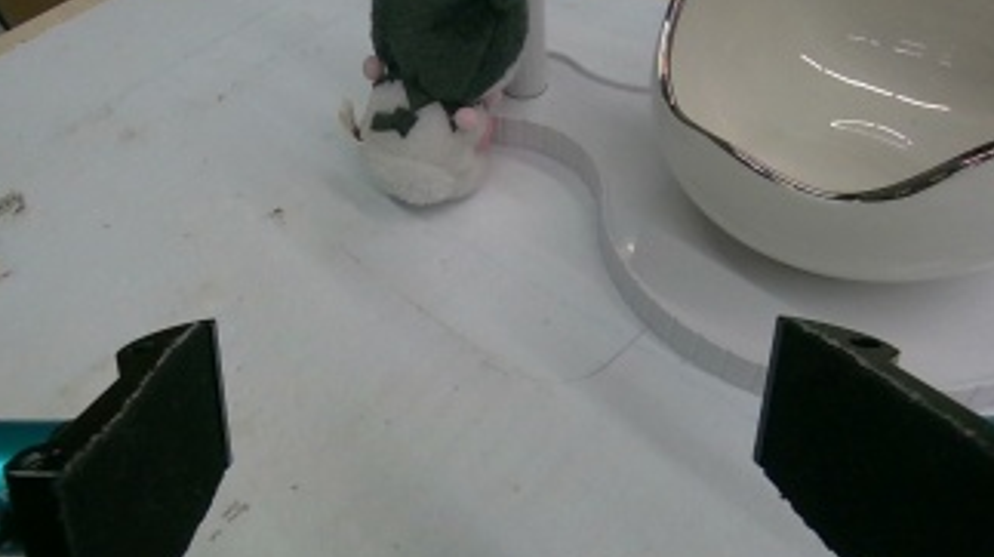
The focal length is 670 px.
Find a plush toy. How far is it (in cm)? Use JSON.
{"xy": [450, 23], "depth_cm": 23.5}
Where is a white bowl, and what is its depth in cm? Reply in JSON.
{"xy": [863, 106], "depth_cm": 24.4}
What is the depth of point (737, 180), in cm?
19.2
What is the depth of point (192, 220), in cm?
31.7
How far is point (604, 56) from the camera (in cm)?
34.0
